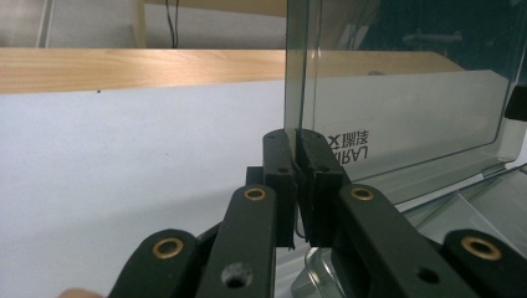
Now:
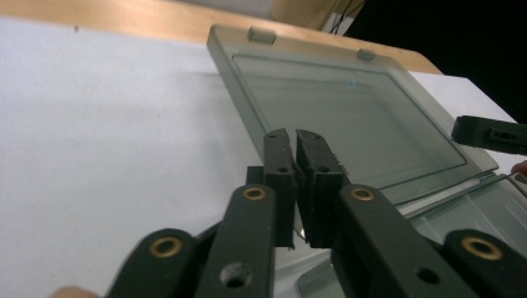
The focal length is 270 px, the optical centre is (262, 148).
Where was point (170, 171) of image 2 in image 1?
[178, 202]
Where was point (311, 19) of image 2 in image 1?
[326, 35]
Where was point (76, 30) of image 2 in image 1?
[98, 93]
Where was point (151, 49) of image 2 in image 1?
[160, 97]
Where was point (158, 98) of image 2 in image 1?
[167, 139]
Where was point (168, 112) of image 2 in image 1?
[175, 150]
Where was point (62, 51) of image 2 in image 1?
[88, 112]
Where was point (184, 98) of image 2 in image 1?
[190, 136]
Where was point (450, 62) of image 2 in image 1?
[479, 52]
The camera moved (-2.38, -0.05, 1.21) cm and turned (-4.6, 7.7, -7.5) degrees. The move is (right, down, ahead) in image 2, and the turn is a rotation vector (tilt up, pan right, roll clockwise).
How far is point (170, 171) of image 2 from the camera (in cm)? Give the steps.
Same point in image 1: (178, 202)
Lens distortion: small
Corrected for the turn = (178, 202) rotated by (4.6, -7.7, 7.5) degrees = (132, 168)
Disparity in x = 132 - 170 = -38 px
Pixels from centre = 132 - 262 = -130 px
Depth = (focal length · move right - pixels from centre · move ahead) / disparity = (270 · (-2.38) - (-130) · 1.21) / (-38) = (-642.6 - (-157.3)) / (-38) = -485.3 / (-38) = 12.8 cm
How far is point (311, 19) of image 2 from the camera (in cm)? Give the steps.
Same point in image 1: (326, 35)
Lens distortion: small
Corrected for the turn = (326, 35) rotated by (4.6, -7.7, 7.5) degrees = (306, 19)
Disparity in x = 306 - 311 = -5 px, too small to triangulate
Depth by eye ≈ 169.7 cm
